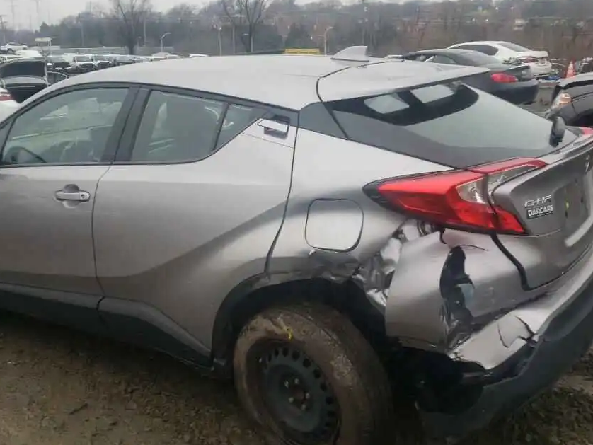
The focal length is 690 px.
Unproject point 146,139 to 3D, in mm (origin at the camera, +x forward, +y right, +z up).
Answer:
(3224, -708, 395)

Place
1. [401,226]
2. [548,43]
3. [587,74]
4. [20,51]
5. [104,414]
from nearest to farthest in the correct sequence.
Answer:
[401,226] → [104,414] → [587,74] → [548,43] → [20,51]

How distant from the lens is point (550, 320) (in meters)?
2.59

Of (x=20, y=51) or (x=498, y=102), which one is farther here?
(x=20, y=51)

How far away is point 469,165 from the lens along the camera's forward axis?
258 centimetres

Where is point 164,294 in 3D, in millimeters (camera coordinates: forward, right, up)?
(3078, -596, -326)

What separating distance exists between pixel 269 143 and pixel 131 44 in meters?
52.5

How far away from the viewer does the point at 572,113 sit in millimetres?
7230

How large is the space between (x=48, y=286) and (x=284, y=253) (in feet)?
5.10

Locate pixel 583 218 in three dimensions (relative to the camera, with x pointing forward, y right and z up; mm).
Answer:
(3001, 1195, 17)

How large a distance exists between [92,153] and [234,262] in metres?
1.09

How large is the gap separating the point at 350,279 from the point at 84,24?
219ft

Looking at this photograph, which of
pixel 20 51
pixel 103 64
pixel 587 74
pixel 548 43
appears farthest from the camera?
pixel 20 51

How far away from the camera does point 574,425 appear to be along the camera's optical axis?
3171 mm

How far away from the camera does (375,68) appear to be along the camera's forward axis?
3.34 meters

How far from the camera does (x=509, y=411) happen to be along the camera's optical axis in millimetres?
2569

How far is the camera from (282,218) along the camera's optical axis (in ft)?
8.82

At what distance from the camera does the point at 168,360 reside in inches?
151

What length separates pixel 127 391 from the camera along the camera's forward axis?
3513mm

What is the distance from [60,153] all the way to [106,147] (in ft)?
1.21

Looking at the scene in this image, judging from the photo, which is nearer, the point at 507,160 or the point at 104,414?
the point at 507,160

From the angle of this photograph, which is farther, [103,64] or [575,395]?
[103,64]

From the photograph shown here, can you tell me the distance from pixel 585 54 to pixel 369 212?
23654mm
